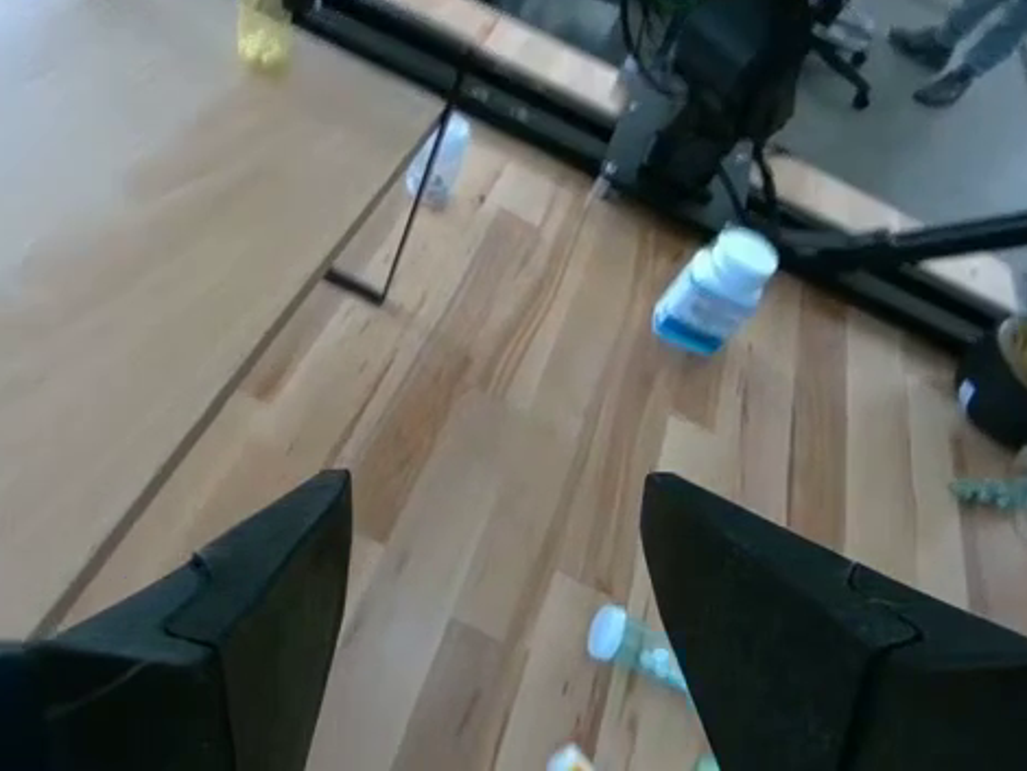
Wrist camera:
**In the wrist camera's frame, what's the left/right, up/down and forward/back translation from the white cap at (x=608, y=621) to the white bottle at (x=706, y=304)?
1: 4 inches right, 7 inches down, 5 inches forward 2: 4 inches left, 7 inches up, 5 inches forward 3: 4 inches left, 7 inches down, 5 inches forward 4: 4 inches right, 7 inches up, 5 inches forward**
4

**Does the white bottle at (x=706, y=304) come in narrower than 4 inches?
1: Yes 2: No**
1

